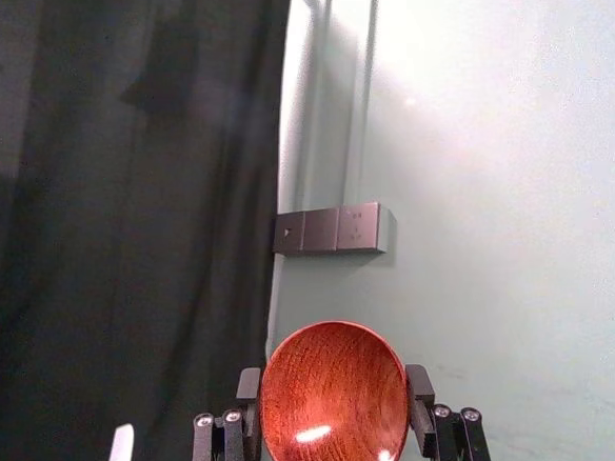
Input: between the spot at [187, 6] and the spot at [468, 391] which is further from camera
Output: spot at [187, 6]
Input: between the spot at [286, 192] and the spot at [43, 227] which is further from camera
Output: spot at [286, 192]
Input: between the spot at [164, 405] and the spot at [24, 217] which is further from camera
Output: spot at [164, 405]
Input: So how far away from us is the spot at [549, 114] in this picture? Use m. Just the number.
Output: 0.628
